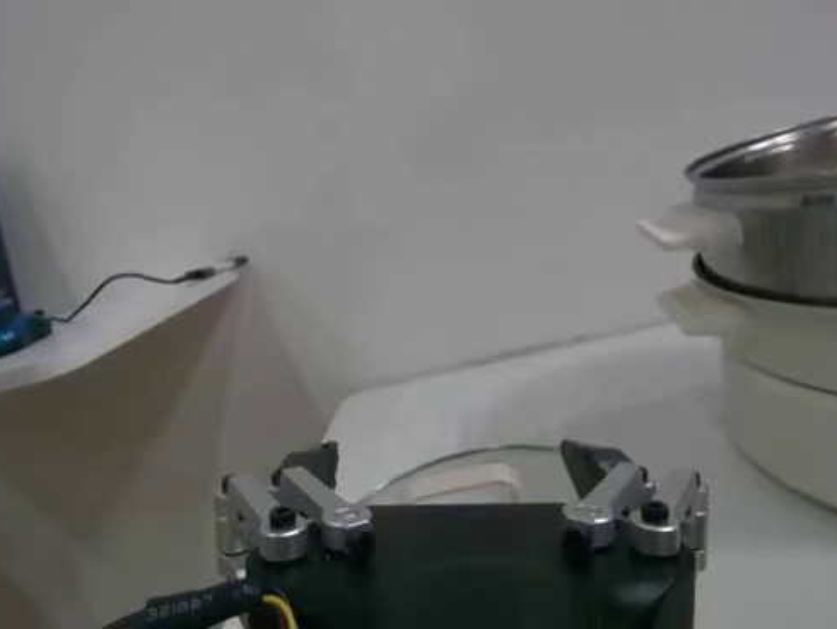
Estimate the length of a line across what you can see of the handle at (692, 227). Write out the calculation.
Actual size ~ 7.1 cm
Opposite edges: (637, 227), (740, 227)
Size in the image = 740 - 637 = 103 px
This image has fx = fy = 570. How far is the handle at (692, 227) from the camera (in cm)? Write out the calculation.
Distance from the camera = focal length * actual size / size in the image = 570 * 7.1 / 103 = 39.3 cm
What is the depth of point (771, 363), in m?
0.354
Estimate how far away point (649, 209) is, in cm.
69.3
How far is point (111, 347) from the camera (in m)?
0.498
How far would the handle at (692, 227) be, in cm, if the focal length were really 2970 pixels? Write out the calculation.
Distance from the camera = focal length * actual size / size in the image = 2970 * 7.1 / 103 = 204.7 cm
